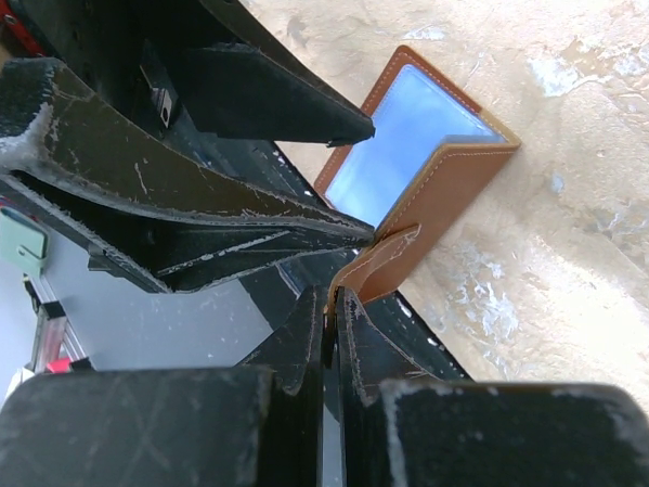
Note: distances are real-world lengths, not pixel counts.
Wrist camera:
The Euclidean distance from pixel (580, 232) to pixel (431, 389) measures 8 in.
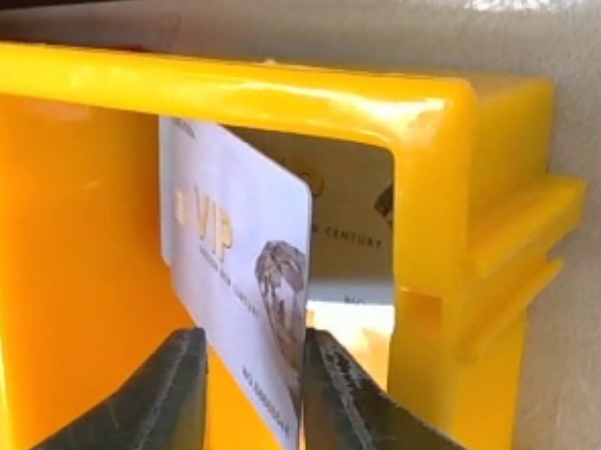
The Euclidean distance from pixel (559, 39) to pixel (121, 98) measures 4 in.
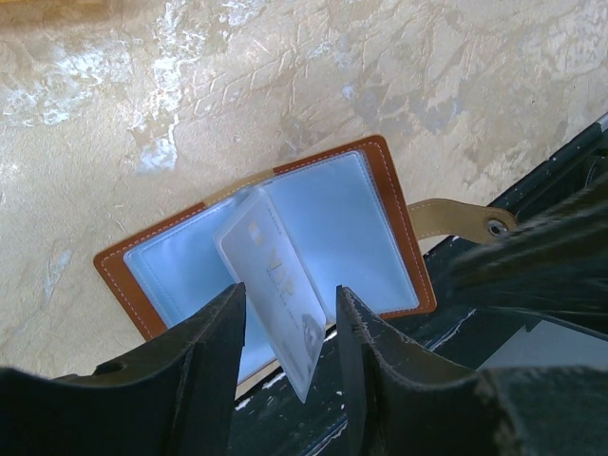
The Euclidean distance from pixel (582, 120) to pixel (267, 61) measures 11 in.
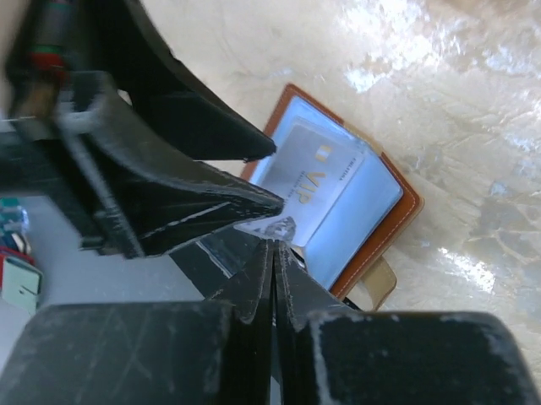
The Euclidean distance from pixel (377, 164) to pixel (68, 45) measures 7 in.
